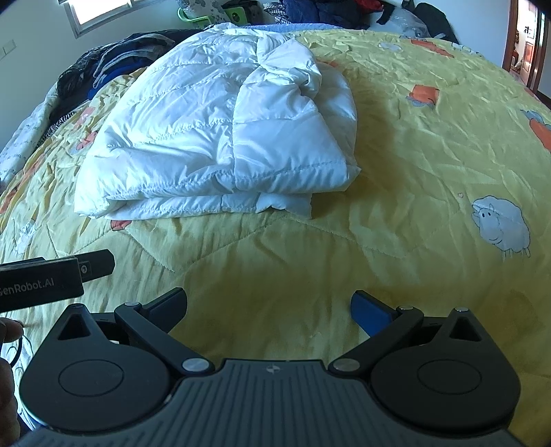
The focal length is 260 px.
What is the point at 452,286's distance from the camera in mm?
145

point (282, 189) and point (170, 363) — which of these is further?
point (282, 189)

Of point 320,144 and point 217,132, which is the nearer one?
point 320,144

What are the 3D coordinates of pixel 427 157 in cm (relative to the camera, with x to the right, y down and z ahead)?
(15.6, -7.3, 21.7)

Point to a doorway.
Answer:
[527,41]

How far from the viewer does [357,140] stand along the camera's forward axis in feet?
0.80

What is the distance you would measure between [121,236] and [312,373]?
231 millimetres

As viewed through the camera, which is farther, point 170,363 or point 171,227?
point 171,227

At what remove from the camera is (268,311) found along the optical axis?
0.531 ft

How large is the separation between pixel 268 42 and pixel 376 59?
0.893 ft

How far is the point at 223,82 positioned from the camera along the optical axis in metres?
0.19

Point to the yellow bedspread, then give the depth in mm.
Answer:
[430,165], 211 mm

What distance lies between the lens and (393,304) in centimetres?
14.9

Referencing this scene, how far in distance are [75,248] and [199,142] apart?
0.628 feet

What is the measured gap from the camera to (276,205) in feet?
0.60

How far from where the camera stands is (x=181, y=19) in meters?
1.48

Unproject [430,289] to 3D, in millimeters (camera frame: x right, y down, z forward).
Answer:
(108, 40, 149)

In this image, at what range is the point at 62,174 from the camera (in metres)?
0.33

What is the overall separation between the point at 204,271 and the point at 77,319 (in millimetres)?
119
